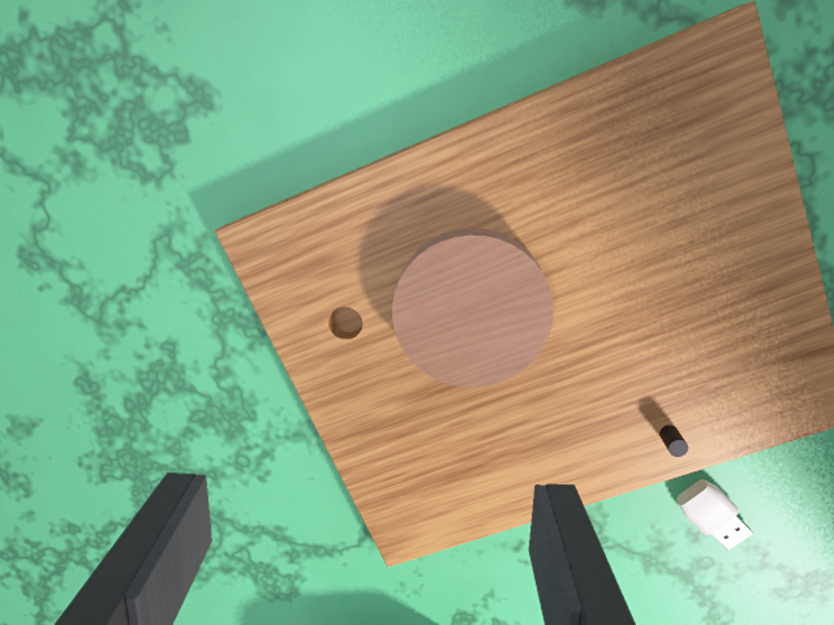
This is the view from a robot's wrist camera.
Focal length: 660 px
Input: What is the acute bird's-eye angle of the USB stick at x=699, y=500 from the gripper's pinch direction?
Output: 43°
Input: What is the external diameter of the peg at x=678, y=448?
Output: 0.7 cm
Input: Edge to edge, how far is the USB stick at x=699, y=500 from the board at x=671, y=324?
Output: 1.0 cm
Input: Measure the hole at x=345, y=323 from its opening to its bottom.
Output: 0.7 cm
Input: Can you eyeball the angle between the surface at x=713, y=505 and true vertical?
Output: 88°
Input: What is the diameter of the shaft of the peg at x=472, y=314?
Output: 5.3 cm
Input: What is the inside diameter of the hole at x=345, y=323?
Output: 1.2 cm
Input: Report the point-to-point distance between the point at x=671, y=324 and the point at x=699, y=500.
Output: 7.5 cm
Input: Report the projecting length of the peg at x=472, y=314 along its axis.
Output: 1.2 cm
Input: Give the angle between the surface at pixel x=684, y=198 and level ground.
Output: 0°
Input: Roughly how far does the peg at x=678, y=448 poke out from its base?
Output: 1.1 cm
